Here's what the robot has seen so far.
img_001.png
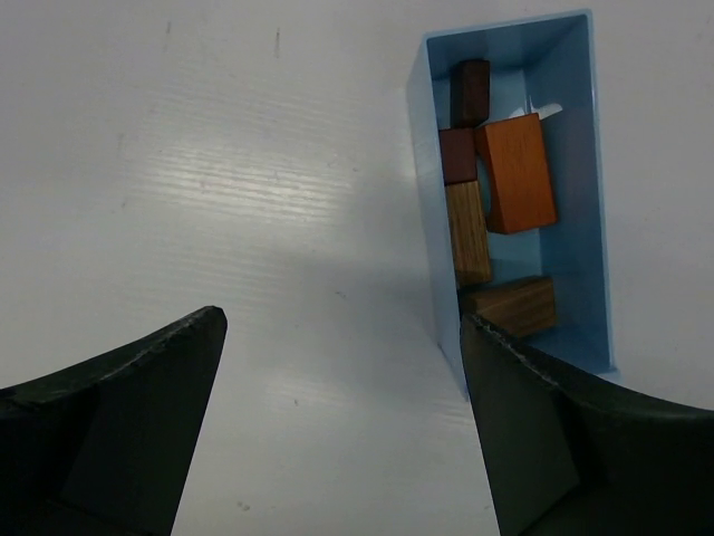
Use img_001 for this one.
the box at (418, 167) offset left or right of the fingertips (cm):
4.2 right
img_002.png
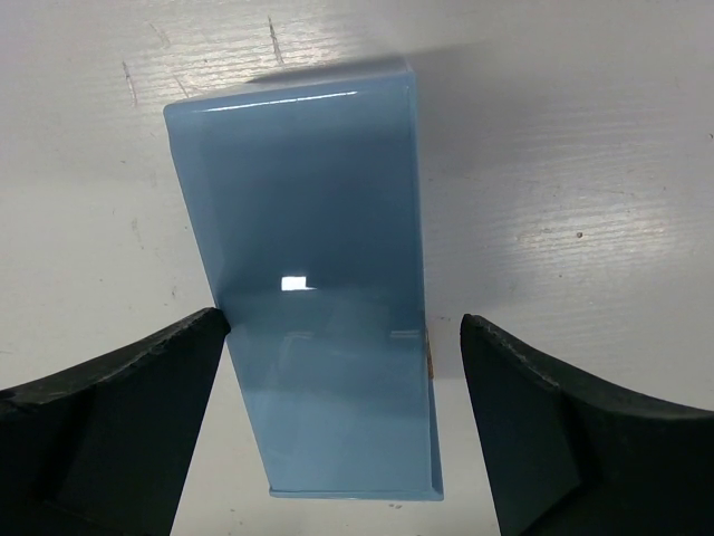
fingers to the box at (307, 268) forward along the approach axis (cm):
0.8
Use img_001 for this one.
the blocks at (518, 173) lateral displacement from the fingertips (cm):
9.3 right
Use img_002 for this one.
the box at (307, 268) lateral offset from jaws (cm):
1.0 left
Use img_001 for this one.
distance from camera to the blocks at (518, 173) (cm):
23.6
